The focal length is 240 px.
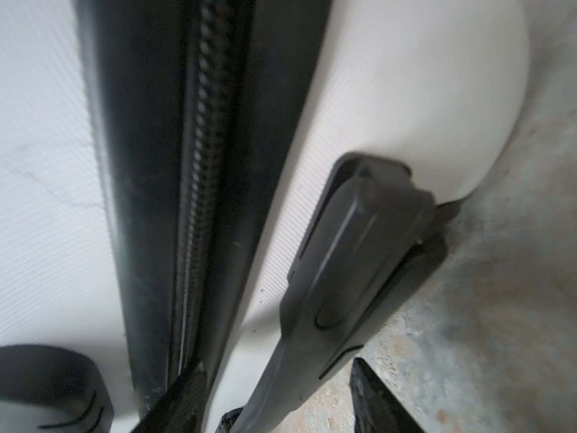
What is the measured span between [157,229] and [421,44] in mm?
70

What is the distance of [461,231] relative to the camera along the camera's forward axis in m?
0.105

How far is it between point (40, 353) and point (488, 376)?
0.153 m

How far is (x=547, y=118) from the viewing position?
0.284 ft

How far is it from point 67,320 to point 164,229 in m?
0.046

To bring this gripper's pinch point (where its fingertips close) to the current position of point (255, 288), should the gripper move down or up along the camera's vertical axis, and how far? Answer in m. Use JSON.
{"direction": "up", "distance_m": 0.033}

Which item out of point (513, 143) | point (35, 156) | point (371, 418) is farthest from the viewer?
point (513, 143)

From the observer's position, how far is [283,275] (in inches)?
3.27

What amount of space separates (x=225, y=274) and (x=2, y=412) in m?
0.081

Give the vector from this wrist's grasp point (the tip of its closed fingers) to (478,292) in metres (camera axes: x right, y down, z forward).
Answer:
(0.080, -0.030, 0.006)

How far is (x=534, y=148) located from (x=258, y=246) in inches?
3.80

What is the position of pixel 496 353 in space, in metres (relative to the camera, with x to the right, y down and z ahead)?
(0.073, 0.046, 0.088)

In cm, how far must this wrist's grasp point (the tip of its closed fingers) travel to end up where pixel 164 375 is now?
4.3

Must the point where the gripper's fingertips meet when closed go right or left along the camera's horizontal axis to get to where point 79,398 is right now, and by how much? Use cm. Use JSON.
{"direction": "left", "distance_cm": 6.4}

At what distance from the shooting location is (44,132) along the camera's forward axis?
1.79 inches

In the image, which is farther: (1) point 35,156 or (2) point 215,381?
(2) point 215,381

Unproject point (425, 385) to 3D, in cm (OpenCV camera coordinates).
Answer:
(6.2, 7.2, 10.9)

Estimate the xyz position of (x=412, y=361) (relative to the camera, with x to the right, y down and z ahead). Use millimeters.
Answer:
(59, 65, 117)

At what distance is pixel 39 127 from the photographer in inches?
1.77

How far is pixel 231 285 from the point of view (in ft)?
0.247

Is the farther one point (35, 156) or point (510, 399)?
point (510, 399)

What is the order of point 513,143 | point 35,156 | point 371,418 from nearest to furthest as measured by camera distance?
1. point 35,156
2. point 371,418
3. point 513,143

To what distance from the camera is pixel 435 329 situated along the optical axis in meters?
0.109

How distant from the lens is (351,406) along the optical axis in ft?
0.492

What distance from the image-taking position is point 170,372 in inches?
3.59
